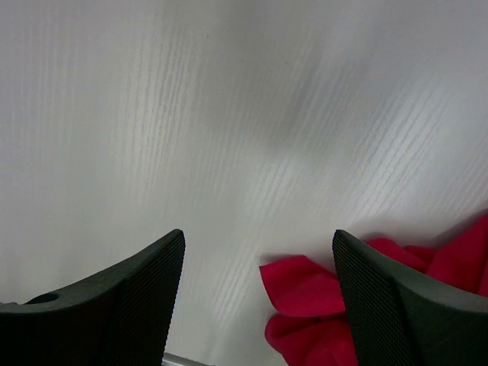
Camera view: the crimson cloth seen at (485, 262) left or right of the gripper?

right

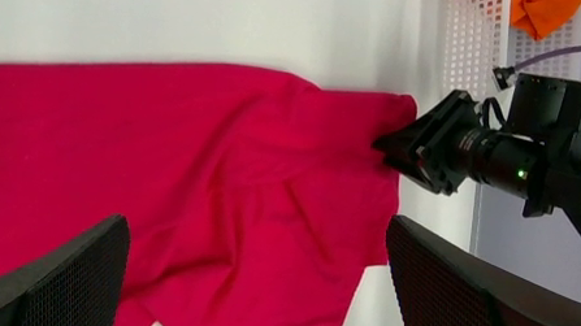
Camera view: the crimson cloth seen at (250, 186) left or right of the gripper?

left

